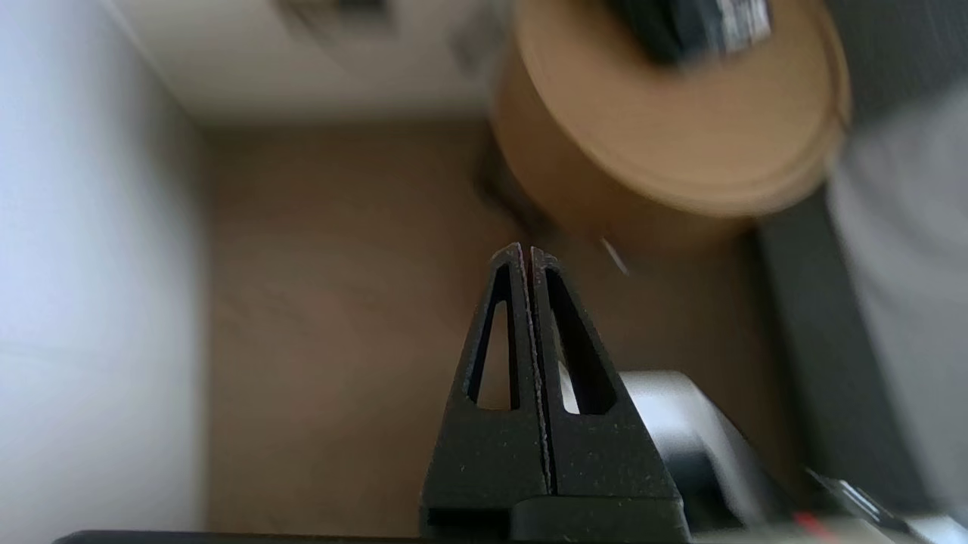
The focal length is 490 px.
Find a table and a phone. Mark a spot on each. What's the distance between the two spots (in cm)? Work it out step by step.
Table: pixel (681, 143), depth ≈ 52.9 cm
Phone: pixel (692, 26), depth ≈ 50.4 cm
Gap in the image plane ≈ 11.5 cm
Depth gap = 52.9 - 50.4 = 2.5 cm
Straight-line distance = √(gap in the image plane² + depth gap²) = √(11.5² + 2.5²) = 11.8 cm
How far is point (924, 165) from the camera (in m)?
0.704
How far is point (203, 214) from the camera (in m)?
1.028
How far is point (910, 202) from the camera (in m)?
0.722
